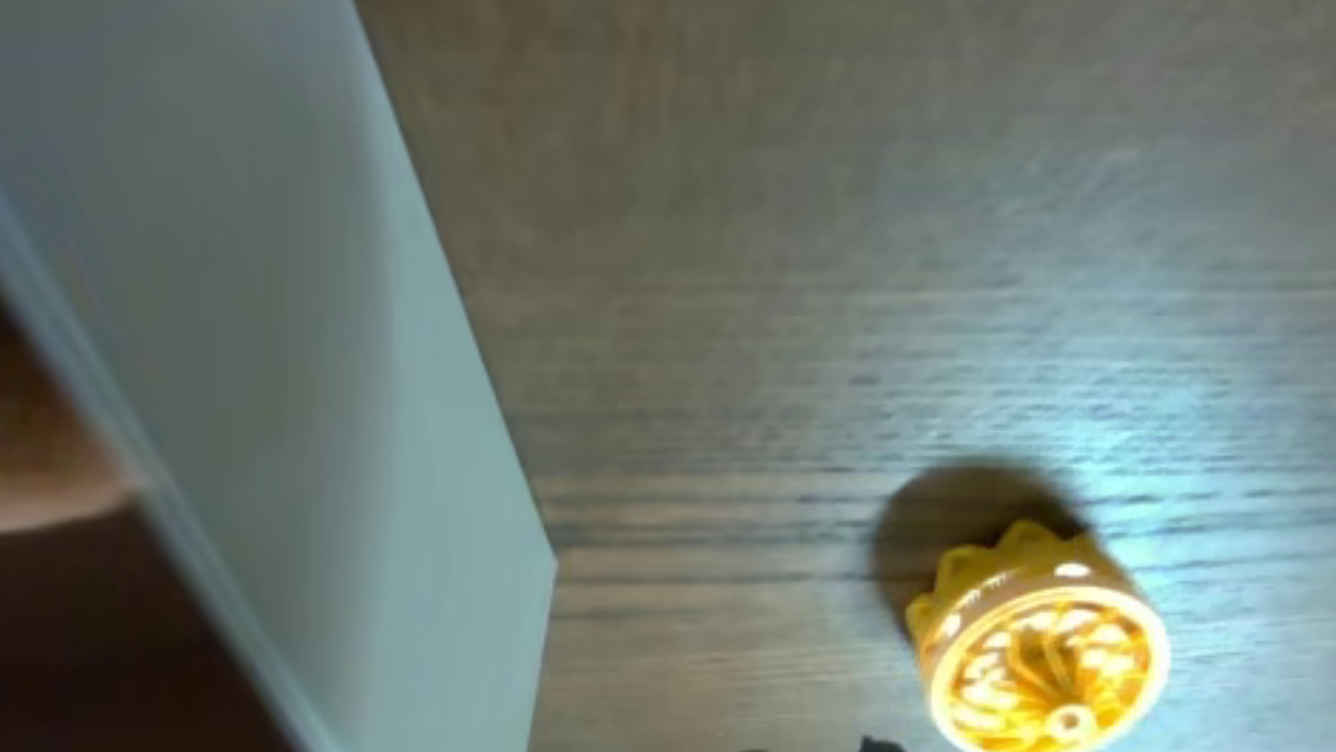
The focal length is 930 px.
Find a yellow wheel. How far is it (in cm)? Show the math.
Location: (1038, 630)
Endpoints: (930, 688), (1141, 601)
Size in the image = sqrt((1141 - 930)**2 + (688 - 601)**2) = 228 px
Real size ~ 4.6 cm
Distance = focal length * real size / size in the image = 930 * 4.6 / 228 = 18.8 cm
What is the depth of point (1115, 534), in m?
0.206
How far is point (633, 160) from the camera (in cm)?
15.2
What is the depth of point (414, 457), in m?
0.128
